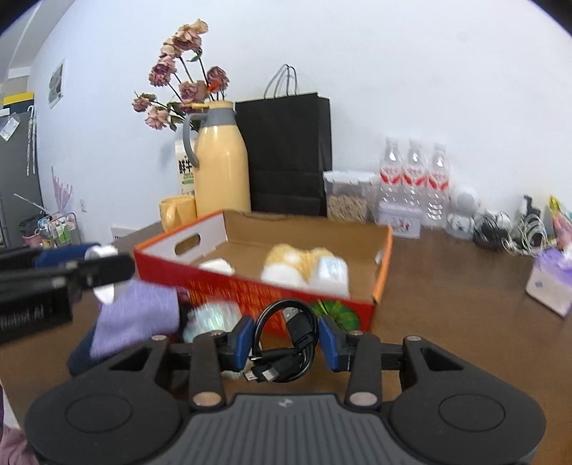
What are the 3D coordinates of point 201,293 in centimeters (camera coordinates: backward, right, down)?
(-30.3, -10.1, 4.1)

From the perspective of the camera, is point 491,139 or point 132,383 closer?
point 132,383

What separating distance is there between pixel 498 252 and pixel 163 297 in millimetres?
669

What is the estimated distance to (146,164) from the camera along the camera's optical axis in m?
0.99

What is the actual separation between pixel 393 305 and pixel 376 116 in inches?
20.51

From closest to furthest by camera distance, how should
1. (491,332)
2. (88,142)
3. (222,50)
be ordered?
(491,332)
(222,50)
(88,142)

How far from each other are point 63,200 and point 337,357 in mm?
2299

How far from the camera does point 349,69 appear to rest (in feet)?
1.87

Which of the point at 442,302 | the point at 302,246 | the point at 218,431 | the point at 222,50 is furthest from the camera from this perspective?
the point at 222,50

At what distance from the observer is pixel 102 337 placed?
19.9 cm

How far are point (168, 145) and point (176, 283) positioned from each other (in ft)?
2.72

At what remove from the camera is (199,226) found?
46.5 centimetres

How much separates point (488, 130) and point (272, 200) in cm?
62.9

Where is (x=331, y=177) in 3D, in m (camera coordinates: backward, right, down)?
(-0.585, 0.102, -0.185)

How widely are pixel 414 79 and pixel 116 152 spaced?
1299mm

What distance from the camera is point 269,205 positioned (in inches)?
27.89

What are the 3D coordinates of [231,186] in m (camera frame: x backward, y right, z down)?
(-0.599, -0.128, -0.168)

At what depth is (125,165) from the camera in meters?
1.05

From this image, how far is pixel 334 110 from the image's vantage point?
63.7cm

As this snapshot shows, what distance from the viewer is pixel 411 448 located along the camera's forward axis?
3.8 centimetres

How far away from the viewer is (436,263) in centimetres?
44.3

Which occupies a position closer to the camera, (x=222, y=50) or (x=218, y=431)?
(x=218, y=431)

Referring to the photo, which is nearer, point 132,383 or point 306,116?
point 132,383
